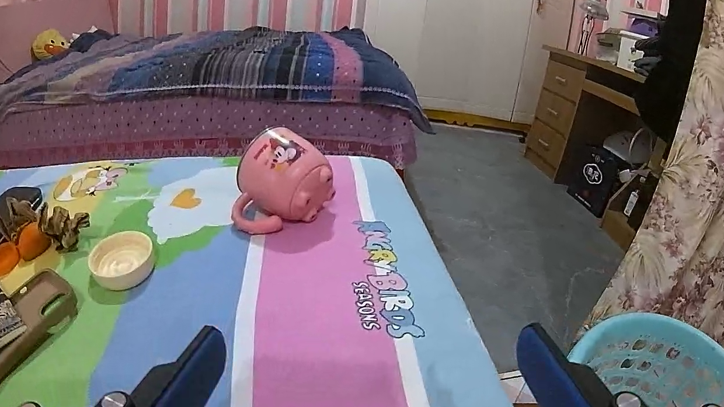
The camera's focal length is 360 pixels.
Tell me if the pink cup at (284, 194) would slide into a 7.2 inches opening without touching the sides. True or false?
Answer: True
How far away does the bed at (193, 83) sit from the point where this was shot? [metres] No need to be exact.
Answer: 0.93 metres
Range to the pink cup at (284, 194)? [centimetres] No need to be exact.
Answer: 30 centimetres
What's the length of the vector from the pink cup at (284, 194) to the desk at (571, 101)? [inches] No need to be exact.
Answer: 74 inches
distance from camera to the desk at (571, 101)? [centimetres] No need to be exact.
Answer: 163 centimetres
